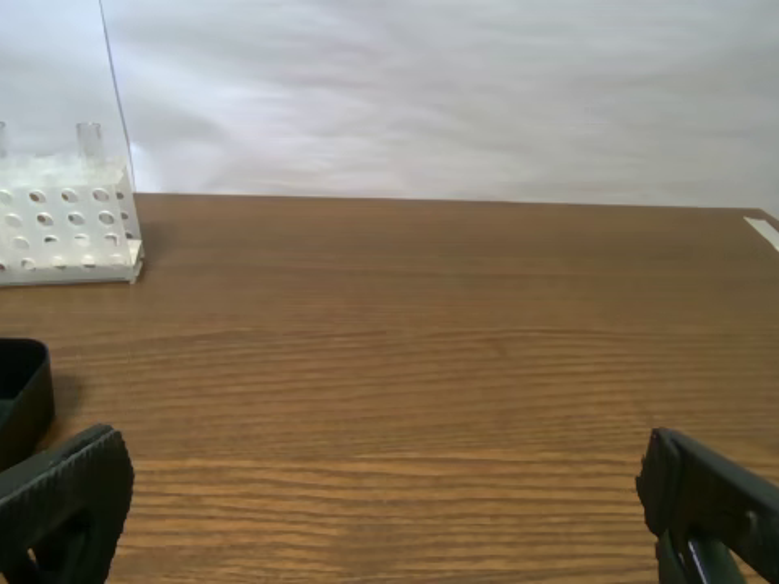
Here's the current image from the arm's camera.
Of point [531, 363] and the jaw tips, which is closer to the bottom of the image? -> The jaw tips.
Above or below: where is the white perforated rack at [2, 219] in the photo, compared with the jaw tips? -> Above.
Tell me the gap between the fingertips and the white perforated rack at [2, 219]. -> 17.0 in.
